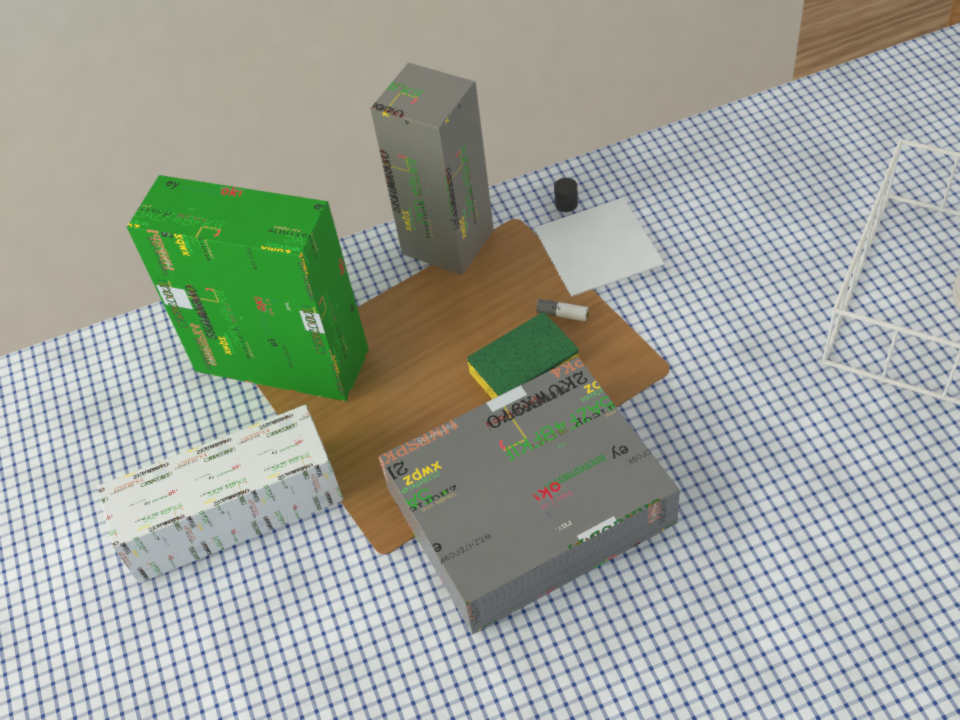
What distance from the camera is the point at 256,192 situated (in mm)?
1038

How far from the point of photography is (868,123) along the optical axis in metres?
1.320

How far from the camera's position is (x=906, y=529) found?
3.365ft

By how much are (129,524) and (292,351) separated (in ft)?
0.698

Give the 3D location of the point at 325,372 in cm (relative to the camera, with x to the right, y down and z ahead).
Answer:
(-14.4, 1.2, 112.4)

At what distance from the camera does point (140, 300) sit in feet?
5.673

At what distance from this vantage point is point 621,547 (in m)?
1.024

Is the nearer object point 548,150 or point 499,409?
point 499,409

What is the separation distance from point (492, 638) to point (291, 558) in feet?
0.641

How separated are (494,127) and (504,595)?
921mm

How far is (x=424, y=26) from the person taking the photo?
155.9 cm

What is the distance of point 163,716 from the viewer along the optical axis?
3.239 feet

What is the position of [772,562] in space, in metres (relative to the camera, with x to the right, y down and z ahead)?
(0.247, 0.171, 1.019)

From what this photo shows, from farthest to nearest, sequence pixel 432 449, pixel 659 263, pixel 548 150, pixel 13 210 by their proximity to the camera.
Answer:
pixel 548 150
pixel 13 210
pixel 659 263
pixel 432 449

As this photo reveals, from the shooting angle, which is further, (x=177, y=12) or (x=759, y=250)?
(x=177, y=12)

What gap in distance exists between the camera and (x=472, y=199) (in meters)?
1.197

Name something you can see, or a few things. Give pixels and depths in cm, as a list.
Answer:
- box (529,492): 101.2 cm

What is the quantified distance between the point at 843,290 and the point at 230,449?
562mm
